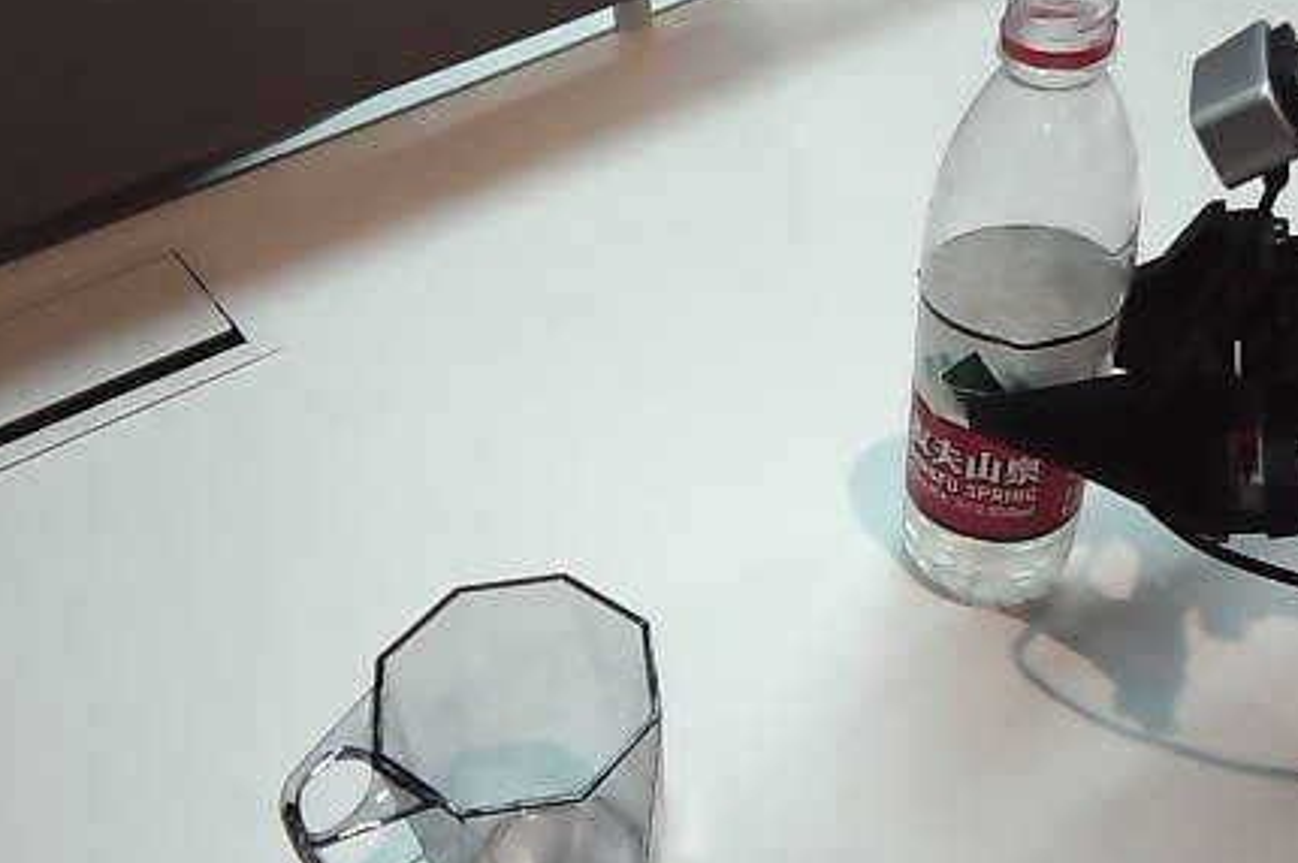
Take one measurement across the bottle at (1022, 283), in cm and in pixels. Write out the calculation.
True size ≈ 6.0 cm
Edge pixels: (922, 266), (1122, 300)
Size in pixels = sqrt((1122 - 922)^2 + (300 - 266)^2) = 203 px
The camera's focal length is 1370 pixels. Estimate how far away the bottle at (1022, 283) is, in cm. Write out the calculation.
Distance = focal length * true size / size in pixels = 1370 * 6.0 / 203 = 40.5 cm
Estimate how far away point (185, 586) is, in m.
0.55
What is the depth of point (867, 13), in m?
0.85
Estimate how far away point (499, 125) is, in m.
0.78
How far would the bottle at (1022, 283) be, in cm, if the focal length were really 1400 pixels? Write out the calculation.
Distance = focal length * true size / size in pixels = 1400 * 6.0 / 203 = 41.4 cm
